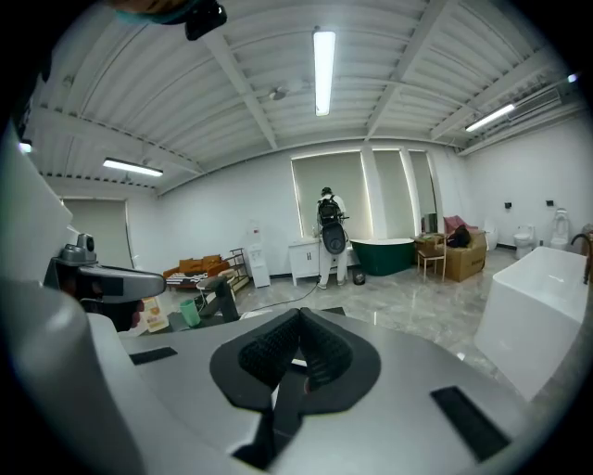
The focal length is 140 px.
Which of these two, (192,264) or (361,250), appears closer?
(361,250)

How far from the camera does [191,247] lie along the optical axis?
350.6cm

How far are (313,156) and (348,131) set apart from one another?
1.007 metres

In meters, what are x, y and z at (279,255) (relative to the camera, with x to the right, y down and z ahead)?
(-0.529, 0.353, 3.350)

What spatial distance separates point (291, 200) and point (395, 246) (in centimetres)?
240.3

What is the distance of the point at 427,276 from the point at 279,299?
272.7 cm

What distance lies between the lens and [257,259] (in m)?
2.935

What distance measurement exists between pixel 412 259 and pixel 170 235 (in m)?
6.678

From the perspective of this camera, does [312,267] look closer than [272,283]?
Yes

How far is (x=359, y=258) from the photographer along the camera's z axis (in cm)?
278.5

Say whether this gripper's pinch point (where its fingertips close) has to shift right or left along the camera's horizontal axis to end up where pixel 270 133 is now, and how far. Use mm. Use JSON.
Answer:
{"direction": "left", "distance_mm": 598}

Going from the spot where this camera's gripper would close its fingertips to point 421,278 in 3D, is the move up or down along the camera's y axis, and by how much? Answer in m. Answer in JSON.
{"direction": "down", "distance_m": 0.614}

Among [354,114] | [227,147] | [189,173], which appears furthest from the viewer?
[189,173]

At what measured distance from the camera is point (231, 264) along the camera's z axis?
135.45 inches

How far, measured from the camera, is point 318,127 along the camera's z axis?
252.3 cm

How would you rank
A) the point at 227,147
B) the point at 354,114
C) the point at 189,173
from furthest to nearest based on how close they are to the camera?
the point at 189,173
the point at 227,147
the point at 354,114

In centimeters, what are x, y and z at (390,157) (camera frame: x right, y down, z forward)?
(227.1, -213.5, 292.4)

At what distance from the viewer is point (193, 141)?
80.91 inches

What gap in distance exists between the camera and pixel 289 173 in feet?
10.245

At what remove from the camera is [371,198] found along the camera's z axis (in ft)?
10.014

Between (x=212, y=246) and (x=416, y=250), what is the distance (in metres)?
4.933

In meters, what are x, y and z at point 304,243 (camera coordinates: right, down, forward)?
(0.057, 0.049, 2.639)

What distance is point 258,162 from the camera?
3.137 meters

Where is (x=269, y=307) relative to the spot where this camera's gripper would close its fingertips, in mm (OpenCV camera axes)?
(-507, 1010, 1990)

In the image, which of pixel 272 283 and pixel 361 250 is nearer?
pixel 361 250

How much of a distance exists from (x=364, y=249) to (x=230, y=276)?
250.4 cm

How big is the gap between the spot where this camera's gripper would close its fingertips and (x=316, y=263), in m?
2.604
